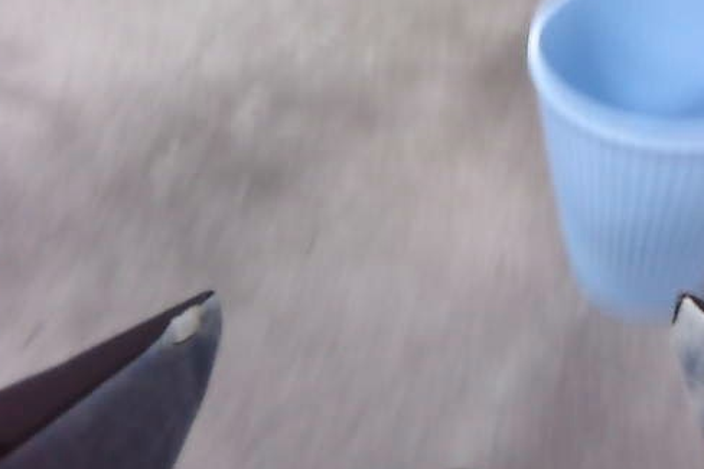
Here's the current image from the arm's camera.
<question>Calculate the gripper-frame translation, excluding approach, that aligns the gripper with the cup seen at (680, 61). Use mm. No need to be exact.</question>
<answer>right 82 mm, then up 29 mm</answer>
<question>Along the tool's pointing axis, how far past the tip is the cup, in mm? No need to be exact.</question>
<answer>114 mm</answer>
